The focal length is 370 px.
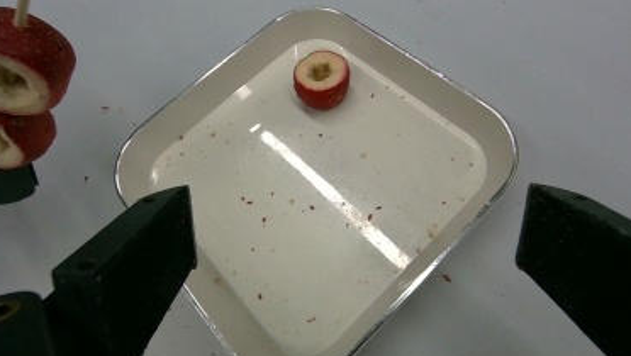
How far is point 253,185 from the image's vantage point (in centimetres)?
18.5

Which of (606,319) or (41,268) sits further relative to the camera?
(41,268)

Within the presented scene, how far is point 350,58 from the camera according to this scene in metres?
0.208

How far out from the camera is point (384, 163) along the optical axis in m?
0.177

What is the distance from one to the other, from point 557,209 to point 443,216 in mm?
85

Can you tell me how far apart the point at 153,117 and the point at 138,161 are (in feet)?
0.080

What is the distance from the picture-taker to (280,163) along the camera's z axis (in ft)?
0.614

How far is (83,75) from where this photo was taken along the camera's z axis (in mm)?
244

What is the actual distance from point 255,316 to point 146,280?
97mm

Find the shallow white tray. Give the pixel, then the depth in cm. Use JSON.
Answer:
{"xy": [479, 133], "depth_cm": 17.1}

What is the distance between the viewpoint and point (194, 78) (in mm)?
226

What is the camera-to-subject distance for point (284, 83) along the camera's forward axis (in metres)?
0.208

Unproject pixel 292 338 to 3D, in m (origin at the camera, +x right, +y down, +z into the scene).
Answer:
(-0.009, 0.066, 0.153)

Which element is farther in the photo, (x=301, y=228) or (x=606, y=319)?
(x=301, y=228)

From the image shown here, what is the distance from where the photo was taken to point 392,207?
16.8 cm

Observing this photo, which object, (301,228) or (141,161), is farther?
(141,161)

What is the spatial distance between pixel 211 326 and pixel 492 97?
17.0cm

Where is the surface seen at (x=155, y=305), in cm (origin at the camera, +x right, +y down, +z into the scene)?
(-3.2, 2.5, 7.3)
